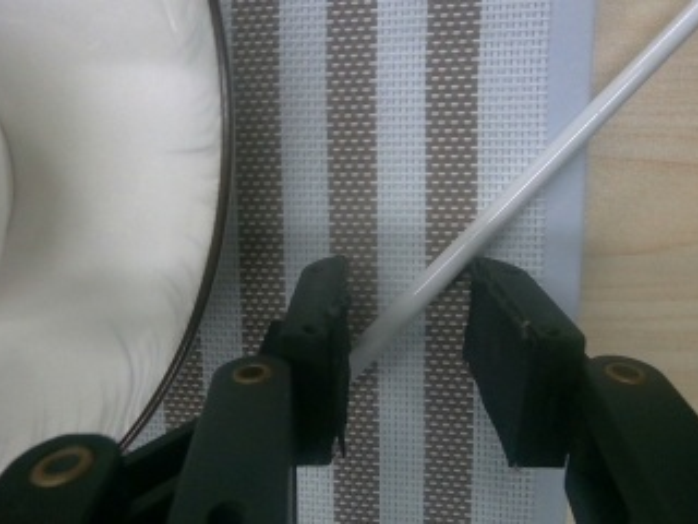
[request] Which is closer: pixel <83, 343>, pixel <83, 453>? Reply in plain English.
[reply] The closer one is pixel <83, 453>.
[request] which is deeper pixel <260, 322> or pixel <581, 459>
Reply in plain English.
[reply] Looks like pixel <260, 322>.
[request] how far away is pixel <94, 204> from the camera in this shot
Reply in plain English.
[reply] The depth is 0.115 m.
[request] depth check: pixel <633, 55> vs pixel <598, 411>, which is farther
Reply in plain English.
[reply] Pixel <633, 55>.
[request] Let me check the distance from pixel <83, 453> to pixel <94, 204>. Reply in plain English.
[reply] Looks like 0.074 m.
